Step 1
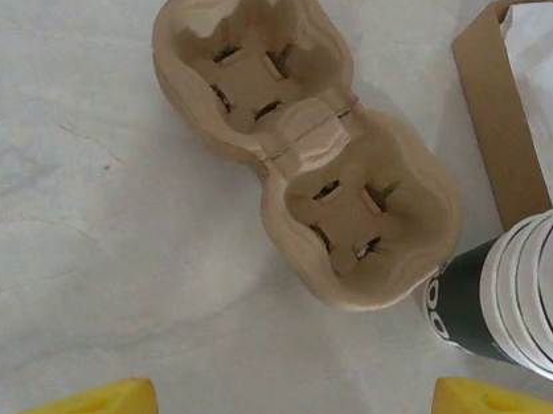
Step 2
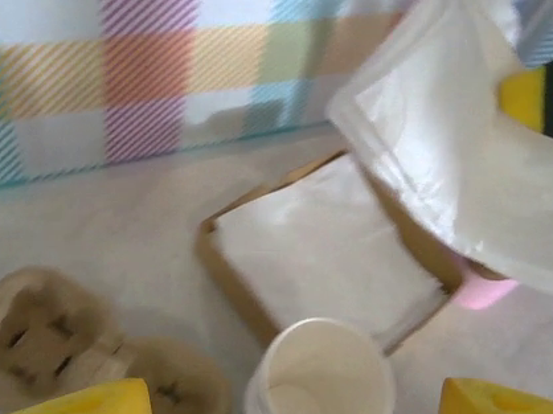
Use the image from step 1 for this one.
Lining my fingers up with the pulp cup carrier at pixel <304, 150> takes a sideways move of 0.3 inches right.
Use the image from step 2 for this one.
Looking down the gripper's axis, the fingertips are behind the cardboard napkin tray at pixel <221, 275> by 14.8 inches.
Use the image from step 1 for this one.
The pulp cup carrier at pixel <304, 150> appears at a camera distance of 11.8 inches.
